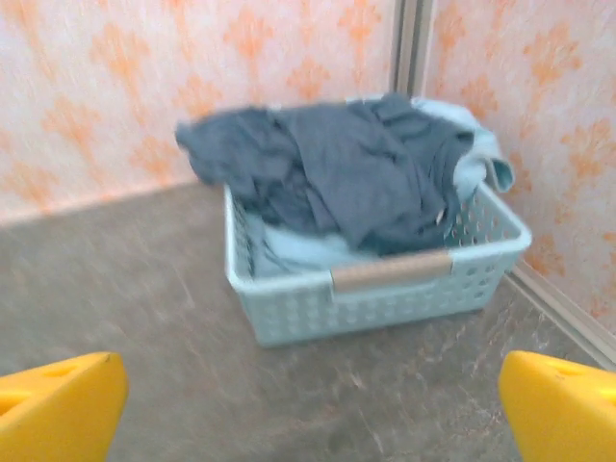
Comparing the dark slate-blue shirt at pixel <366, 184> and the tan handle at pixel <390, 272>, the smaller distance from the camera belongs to the tan handle.
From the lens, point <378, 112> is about 40 centimetres away.
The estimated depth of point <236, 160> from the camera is 33 centimetres.
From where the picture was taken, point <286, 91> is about 49 centimetres away.
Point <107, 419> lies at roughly 9 centimetres from the camera.
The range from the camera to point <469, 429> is 24 centimetres.
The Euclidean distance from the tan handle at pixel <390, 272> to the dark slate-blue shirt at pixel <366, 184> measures 12 centimetres.
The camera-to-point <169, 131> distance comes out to 46 centimetres.
